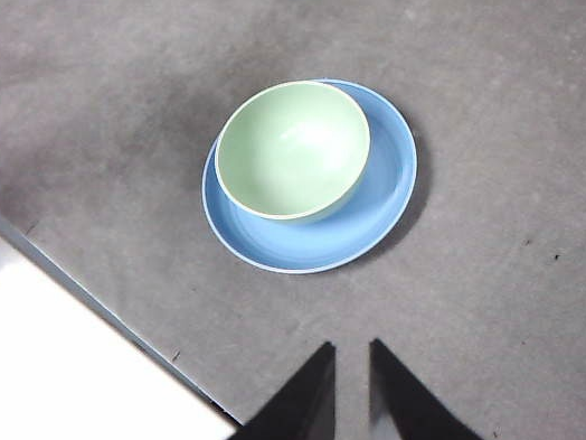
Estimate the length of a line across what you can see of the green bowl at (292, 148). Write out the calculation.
Physical span ≈ 13.8 cm
Edge pixels: (216, 150), (368, 150)
Span in pixels = 368 - 216 = 152 px
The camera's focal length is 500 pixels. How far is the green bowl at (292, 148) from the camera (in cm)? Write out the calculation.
Distance = focal length × physical span / span in pixels = 500 × 13.8 / 152 = 45.4 cm
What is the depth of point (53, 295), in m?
0.486
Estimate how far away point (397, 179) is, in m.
0.460
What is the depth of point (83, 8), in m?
0.640
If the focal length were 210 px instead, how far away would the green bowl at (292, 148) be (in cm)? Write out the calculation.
Distance = focal length × physical span / span in pixels = 210 × 13.8 / 152 = 19.1 cm
